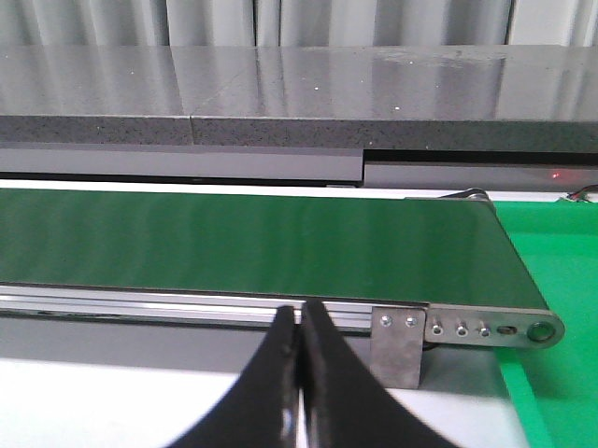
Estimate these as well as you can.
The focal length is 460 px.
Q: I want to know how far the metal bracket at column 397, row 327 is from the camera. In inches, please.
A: It's about 11.3 in away.
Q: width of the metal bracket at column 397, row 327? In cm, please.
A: Close to 3.2 cm.
